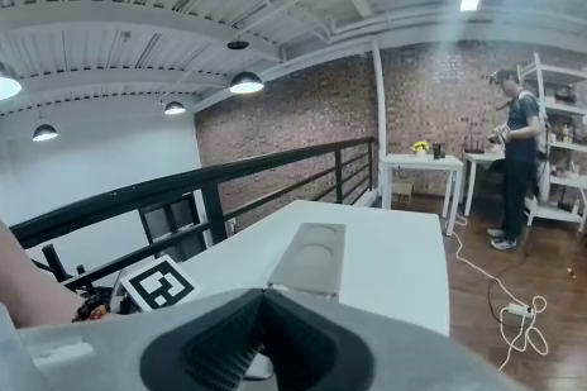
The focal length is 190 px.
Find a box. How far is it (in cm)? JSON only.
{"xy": [313, 256], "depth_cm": 34.5}
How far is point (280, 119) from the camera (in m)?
3.554
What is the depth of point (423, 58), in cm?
180.1
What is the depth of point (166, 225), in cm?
511.3
